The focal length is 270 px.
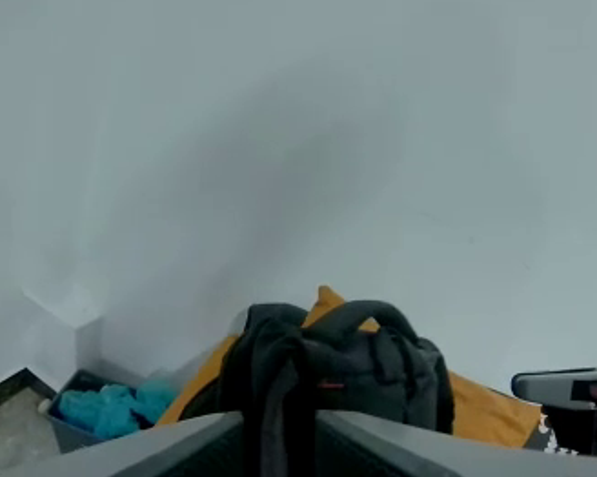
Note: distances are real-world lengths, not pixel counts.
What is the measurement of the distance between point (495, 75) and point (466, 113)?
0.110m

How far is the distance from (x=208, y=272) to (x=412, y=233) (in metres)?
0.433

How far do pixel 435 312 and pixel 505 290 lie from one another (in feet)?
0.543

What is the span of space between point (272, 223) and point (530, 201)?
0.539 metres

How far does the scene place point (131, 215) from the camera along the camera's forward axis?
57.1cm

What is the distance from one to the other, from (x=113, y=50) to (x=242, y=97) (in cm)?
34.2

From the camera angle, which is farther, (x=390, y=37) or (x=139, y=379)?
(x=139, y=379)

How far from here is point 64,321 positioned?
515 millimetres

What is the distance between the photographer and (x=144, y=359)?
60.3cm

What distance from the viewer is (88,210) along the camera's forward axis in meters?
0.569

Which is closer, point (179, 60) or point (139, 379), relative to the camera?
point (179, 60)

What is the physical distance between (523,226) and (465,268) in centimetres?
15.7

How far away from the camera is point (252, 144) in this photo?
529 mm

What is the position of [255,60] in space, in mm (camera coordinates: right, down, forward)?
(-79, -351, 500)

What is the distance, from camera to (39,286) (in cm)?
54.9

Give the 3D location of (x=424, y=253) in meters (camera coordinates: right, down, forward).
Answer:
(0.255, 0.027, 0.529)

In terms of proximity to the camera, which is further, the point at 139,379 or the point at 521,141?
the point at 139,379

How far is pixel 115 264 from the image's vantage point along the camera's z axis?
1.911 ft

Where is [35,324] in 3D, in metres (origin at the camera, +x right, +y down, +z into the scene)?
(-0.679, 0.201, 0.510)

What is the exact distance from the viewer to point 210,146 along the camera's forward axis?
1.758 ft

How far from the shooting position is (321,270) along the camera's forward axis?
55.5cm
